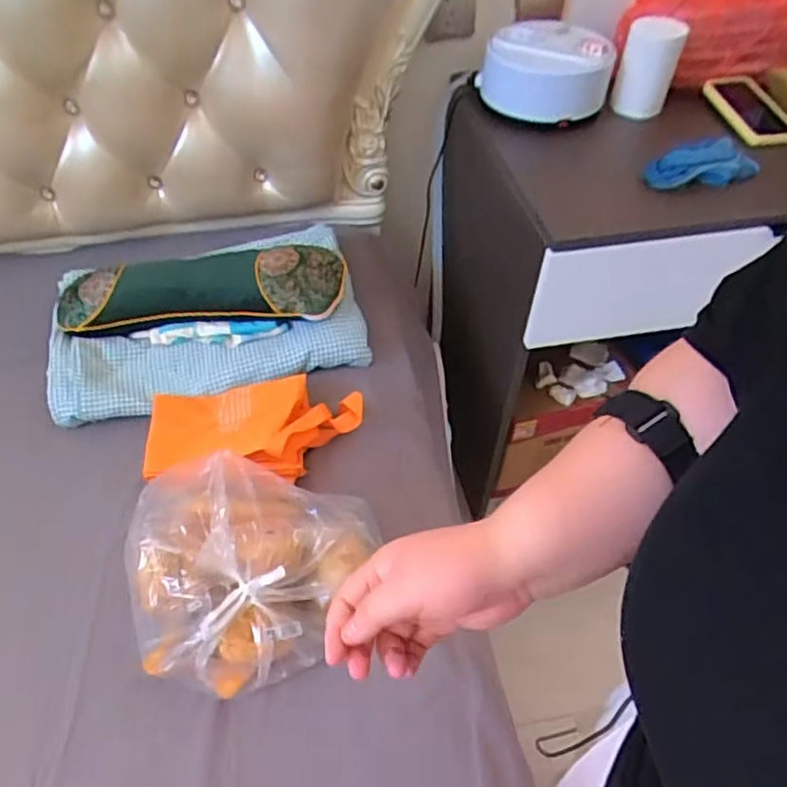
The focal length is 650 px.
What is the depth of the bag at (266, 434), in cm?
88.4
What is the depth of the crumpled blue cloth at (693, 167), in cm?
96.4
